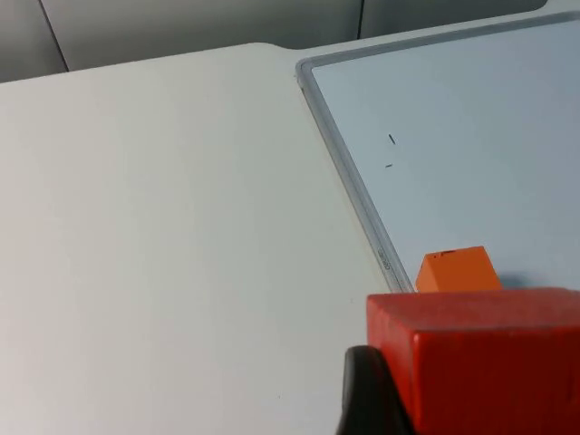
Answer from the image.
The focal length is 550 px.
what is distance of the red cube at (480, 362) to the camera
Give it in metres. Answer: 0.09
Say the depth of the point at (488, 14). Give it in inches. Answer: 32
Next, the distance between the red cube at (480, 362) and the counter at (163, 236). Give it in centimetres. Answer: 46
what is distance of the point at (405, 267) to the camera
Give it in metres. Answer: 0.50
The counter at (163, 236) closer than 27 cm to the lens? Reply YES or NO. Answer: NO
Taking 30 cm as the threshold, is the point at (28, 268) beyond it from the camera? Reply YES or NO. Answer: YES
